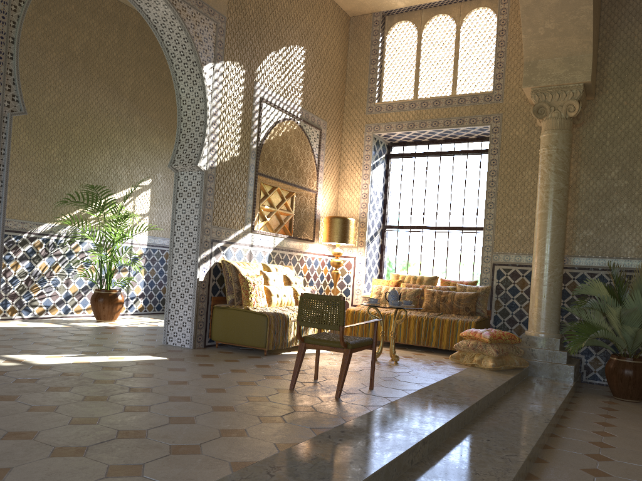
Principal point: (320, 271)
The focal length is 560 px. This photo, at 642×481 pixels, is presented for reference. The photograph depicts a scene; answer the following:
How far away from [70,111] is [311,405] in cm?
1037

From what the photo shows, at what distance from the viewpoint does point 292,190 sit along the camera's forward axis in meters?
12.6

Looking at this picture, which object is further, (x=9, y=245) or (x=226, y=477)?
(x=9, y=245)

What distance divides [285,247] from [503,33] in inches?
263

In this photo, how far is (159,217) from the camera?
15594 millimetres

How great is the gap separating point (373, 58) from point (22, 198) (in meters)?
8.74

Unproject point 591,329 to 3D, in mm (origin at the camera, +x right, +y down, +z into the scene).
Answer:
(4542, 979, 9320)

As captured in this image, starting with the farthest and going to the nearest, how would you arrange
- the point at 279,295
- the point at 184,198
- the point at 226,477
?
the point at 279,295 → the point at 184,198 → the point at 226,477

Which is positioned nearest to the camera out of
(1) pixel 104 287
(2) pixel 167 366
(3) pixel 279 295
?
(2) pixel 167 366

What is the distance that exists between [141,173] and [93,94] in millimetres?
2318

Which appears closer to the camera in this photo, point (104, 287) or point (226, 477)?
point (226, 477)

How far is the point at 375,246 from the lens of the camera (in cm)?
1410

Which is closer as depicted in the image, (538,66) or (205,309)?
(205,309)

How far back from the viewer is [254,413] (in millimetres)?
5604

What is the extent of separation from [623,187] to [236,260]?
7690 mm

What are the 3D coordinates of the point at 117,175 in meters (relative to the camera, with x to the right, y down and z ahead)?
(-5.22, -2.46, 14.25)

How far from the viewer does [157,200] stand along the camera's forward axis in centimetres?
1547

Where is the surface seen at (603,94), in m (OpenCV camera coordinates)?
(5.67, -3.55, 11.14)

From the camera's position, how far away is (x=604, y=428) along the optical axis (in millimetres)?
7494

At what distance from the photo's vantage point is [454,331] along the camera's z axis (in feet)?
36.3

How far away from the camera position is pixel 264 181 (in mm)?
11563

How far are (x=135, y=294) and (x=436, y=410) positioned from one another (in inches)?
424

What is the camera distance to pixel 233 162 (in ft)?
33.8
